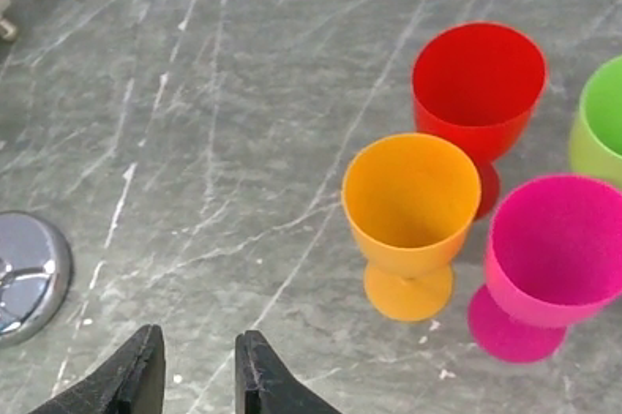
Operator: If the image were mirrored left to right before planning, on which side, left or right, would the magenta cup at (567,250) appear?
Robot: Left
Operator: Which word wrongly describes where the magenta cup at (567,250) is relative to the orange cup at (412,187), right or left?
Robot: Left
Operator: Would the horizontal pixel coordinate of the centre be smaller than that of the orange cup at (412,187)?
Robot: Yes
